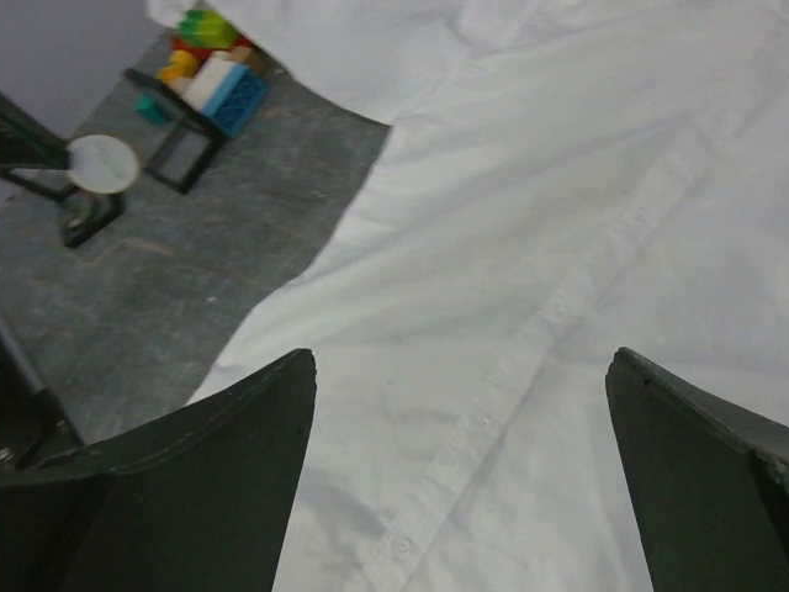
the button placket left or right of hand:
Right.
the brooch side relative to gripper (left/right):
Left.
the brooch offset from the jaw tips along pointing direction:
21.4 centimetres.
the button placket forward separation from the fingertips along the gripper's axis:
13.3 centimetres.
